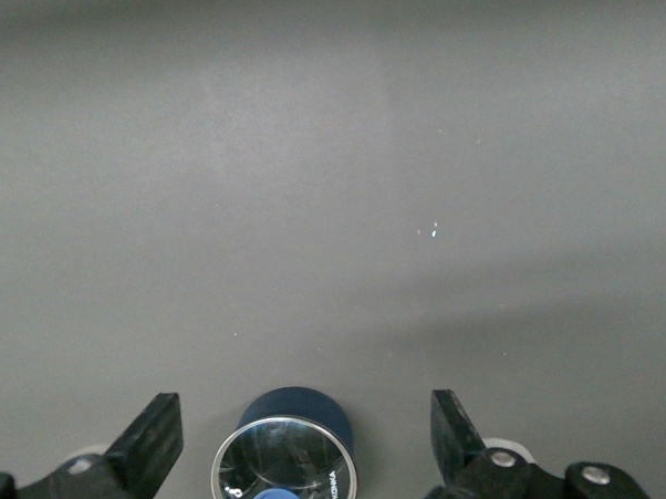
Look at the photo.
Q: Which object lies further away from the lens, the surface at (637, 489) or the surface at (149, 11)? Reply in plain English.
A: That would be the surface at (149, 11).
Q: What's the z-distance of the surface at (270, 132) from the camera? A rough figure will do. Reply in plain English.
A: I'd say 513 millimetres.
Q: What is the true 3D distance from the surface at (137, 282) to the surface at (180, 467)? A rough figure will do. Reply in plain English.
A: About 266 millimetres apart.
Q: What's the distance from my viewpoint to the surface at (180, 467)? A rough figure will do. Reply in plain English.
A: About 587 millimetres.
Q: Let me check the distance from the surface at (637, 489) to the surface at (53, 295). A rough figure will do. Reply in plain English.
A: They're about 633 millimetres apart.
